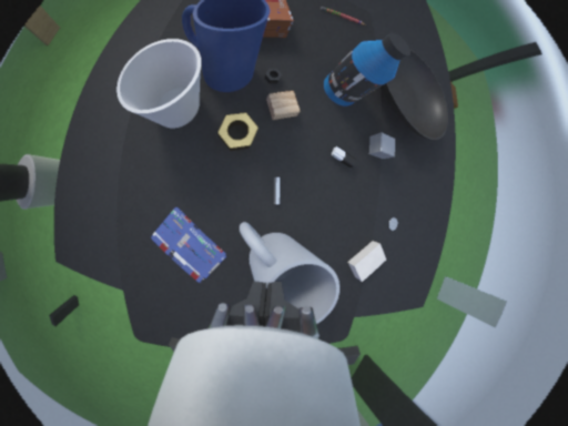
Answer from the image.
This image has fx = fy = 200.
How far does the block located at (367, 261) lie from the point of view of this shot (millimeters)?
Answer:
about 269 mm
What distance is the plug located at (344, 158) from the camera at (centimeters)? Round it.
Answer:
about 25 cm
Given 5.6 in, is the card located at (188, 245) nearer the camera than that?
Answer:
no
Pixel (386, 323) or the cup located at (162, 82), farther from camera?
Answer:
pixel (386, 323)
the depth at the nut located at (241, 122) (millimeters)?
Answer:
about 211 mm
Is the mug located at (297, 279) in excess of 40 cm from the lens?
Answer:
no
